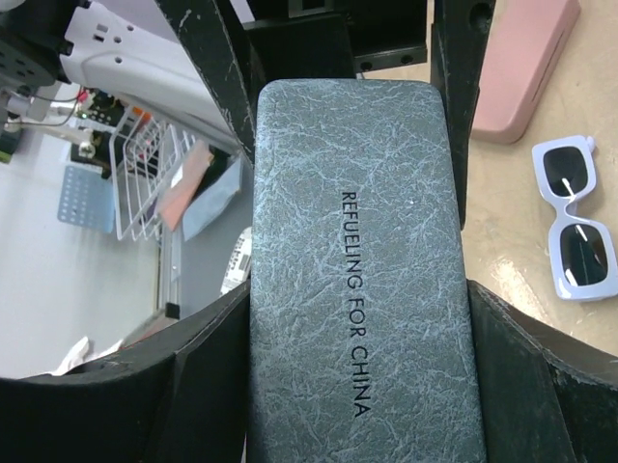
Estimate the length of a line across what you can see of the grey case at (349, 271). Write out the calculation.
Physical span ≈ 6.4 cm
Edges: (252, 271), (463, 271)
Span in pixels = 463 - 252 = 211 px
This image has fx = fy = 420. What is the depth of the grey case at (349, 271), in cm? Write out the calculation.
Depth = focal length * physical span / span in pixels = 420 * 6.4 / 211 = 12.7 cm
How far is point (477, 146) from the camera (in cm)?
45.2
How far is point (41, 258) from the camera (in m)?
2.219
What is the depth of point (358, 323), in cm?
12.1
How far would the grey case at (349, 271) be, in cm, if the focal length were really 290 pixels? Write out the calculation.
Depth = focal length * physical span / span in pixels = 290 * 6.4 / 211 = 8.8 cm
